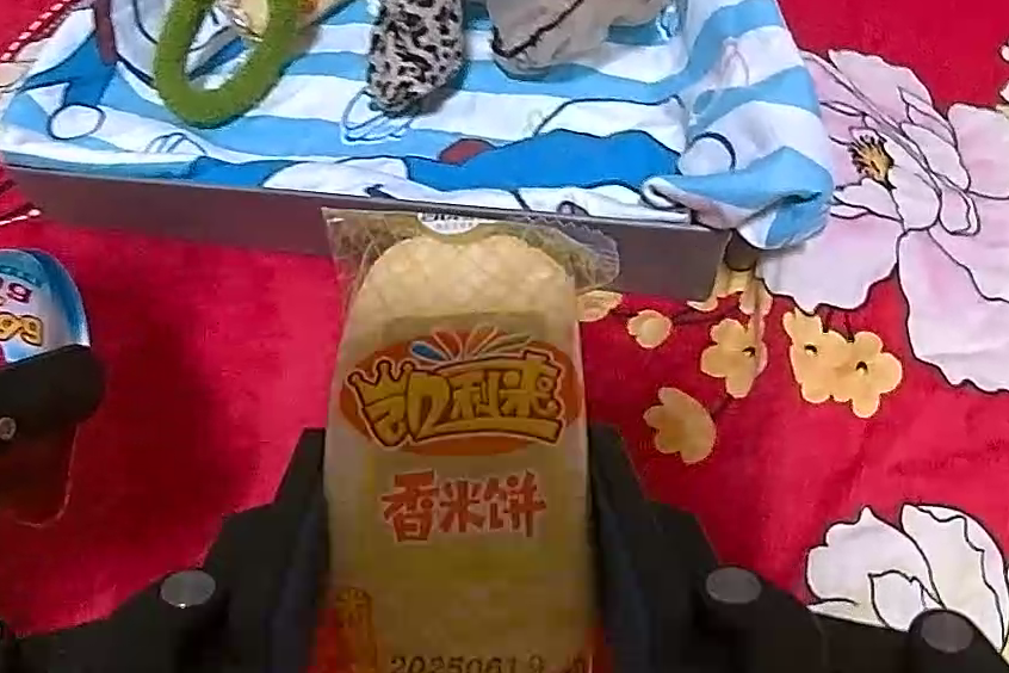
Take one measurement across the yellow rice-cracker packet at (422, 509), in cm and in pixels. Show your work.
Physical size ≈ 3.8 cm
Edge pixels: (330, 505), (587, 517)
Size in the image = √((587 - 330)² + (517 - 505)²) = 257 px
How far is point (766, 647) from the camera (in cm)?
6.6
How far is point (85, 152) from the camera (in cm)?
26.9
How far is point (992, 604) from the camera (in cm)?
14.6
